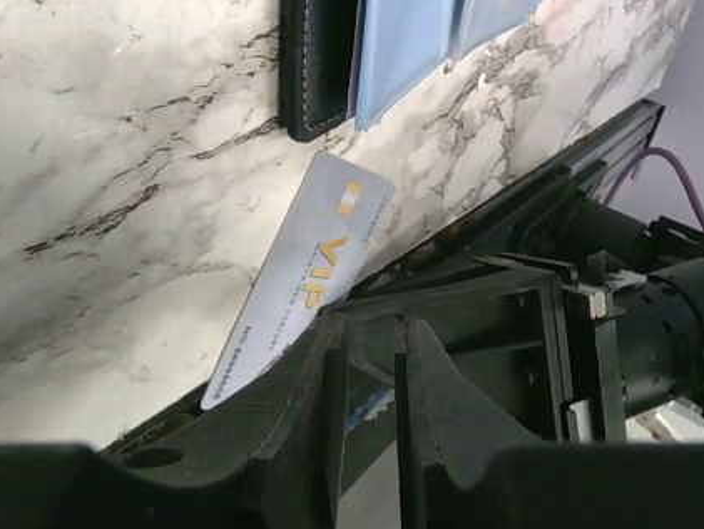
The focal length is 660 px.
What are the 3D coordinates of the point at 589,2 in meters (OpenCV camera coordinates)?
(0.127, -0.140, 0.337)

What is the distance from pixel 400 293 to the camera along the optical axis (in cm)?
24.1

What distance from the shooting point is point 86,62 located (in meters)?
0.116

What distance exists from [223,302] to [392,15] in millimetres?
89

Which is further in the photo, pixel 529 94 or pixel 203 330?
pixel 529 94

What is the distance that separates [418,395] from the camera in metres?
0.096

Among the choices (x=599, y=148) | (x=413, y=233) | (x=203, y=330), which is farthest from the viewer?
(x=599, y=148)

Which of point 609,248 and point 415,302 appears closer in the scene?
point 415,302

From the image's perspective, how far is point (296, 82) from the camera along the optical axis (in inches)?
6.15

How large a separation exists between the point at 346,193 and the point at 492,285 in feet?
0.203

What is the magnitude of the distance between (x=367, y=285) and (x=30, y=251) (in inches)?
6.14

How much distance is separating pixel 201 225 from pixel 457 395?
8.9cm

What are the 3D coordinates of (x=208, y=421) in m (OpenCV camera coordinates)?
(-0.019, 0.021, 0.089)

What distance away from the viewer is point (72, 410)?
156 mm

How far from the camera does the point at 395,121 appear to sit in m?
0.219

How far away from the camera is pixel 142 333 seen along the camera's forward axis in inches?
6.44

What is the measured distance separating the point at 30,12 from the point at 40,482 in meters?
0.091

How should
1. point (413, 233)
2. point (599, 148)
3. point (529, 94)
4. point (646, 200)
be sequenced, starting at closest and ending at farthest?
point (413, 233) < point (529, 94) < point (599, 148) < point (646, 200)

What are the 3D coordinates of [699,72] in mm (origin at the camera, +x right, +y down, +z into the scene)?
(369, -203, 661)

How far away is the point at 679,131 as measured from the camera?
2.292ft

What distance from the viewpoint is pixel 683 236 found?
1.417 feet

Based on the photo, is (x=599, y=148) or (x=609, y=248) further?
(x=599, y=148)

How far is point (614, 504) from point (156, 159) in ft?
0.413
